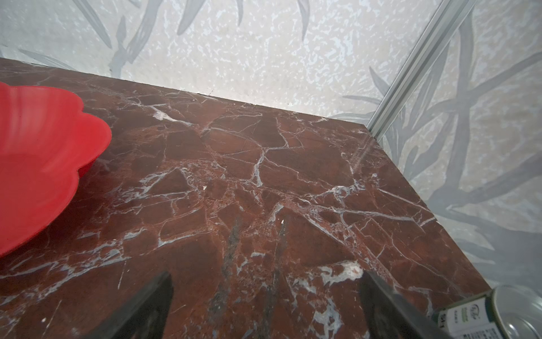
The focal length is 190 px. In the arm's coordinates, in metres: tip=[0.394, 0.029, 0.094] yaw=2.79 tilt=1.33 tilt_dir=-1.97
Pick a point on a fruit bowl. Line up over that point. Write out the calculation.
Fruit bowl: at (53, 139)
Spot straight below the gripper: (240, 327)
Gap right in the picture ≈ -0.225 m
Gap up in the picture ≈ 0.148 m
Picture right, in the arm's axes = (cos(yaw), sin(yaw)) = (cos(2.79), sin(2.79)) = (-0.939, 0.344)
Picture up, in the arm's axes = (-sin(yaw), cos(yaw)) = (-0.344, -0.939)
Move = gap right × picture right + gap up × picture up = -0.225 × (-0.939, 0.344) + 0.148 × (-0.344, -0.939) = (0.160, -0.216) m
New position = tip + move = (0.394, 0.029) + (0.160, -0.216) = (0.554, -0.187) m
Length of the move = √(0.160² + (-0.216)²) = 0.269 m
Already lined up (within 0.02 m)? 0.269 ≥ 0.02, so no
